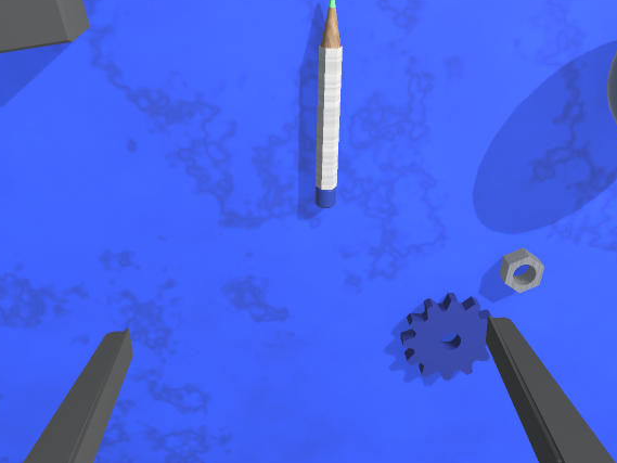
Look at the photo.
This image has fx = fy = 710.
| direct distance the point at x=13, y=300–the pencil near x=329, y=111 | 0.19 metres |
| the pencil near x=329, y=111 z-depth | 0.32 metres |
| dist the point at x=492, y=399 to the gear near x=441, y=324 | 0.07 metres |
